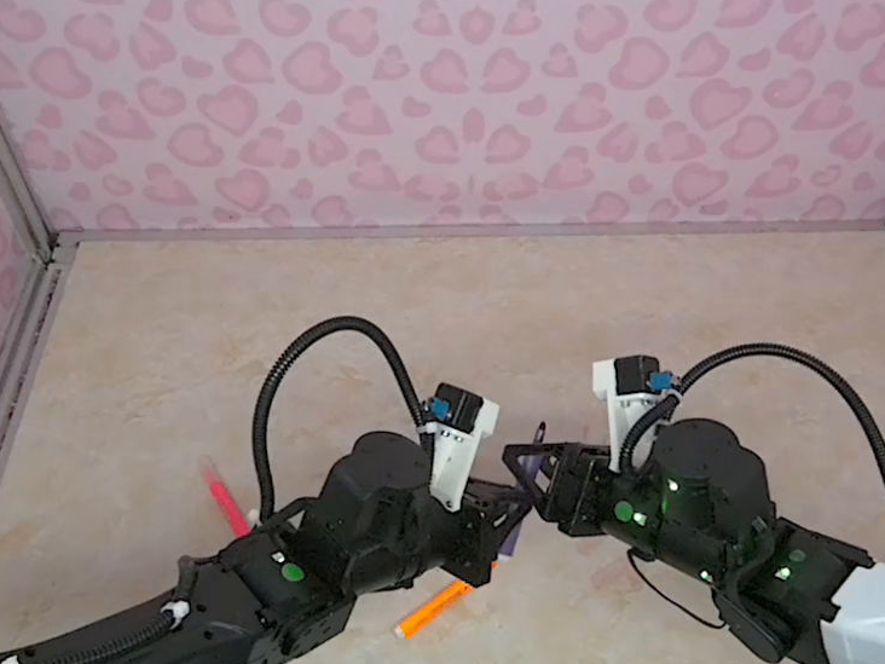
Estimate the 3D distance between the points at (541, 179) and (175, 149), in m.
0.479
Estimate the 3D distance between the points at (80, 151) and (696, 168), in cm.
80.4
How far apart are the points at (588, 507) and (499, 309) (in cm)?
48.7
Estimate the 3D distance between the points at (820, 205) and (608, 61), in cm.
39.8
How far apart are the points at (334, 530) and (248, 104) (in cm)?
66.0
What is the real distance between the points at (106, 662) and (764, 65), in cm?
95.2
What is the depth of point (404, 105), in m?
1.117
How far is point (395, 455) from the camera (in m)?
0.622
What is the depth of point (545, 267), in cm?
119.6
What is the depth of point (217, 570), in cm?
58.0
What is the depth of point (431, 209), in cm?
124.5
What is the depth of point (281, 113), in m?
1.121
